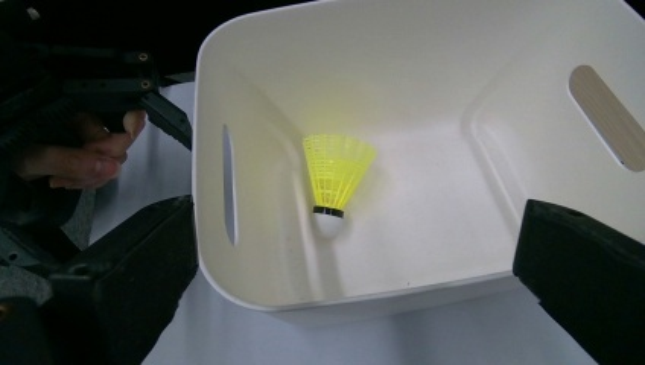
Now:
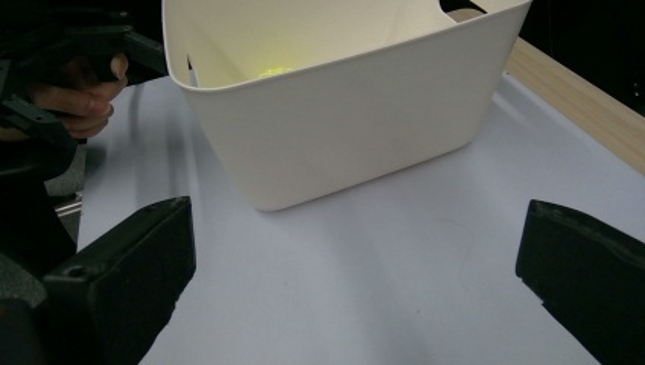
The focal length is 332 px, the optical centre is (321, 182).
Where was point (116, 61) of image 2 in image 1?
[130, 117]
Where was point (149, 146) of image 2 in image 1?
[168, 184]
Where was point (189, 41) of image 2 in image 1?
[227, 100]
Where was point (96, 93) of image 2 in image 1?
[105, 149]
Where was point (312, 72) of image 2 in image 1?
[405, 295]
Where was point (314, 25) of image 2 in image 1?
[390, 73]
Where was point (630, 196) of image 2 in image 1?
out of view
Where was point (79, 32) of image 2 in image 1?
[84, 88]
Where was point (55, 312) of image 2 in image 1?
on the gripper
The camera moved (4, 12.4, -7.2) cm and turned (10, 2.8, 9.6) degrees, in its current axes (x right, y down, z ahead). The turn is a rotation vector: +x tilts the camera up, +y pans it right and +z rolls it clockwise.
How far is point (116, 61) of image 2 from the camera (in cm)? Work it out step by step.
Match in image 1: (130, 117)
Lens distortion: small
Corrected for the turn = (130, 117) rotated by (-10, -2.8, -9.6) degrees = (106, 209)
Disparity in y = 209 − 61 = 148 px
Pixels from centre = 209 − 182 = 27 px
Depth = (focal length × move down − pixels from centre × move ahead) / disparity = (332 × 12.4 − 27 × (-7.2)) / 148 = (4116.8 − (-194.4)) / 148 = 4311.2 / 148 = 29.1 cm
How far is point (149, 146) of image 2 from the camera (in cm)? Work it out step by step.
Match in image 1: (168, 184)
Lens distortion: small
Corrected for the turn = (168, 184) rotated by (-10, -2.8, -9.6) degrees = (152, 272)
Disparity in y = 272 − 146 = 126 px
Pixels from centre = 272 − 182 = 90 px
Depth = (focal length × move down − pixels from centre × move ahead) / disparity = (332 × 12.4 − 90 × (-7.2)) / 126 = (4116.8 − (-648)) / 126 = 4764.8 / 126 = 37.8 cm
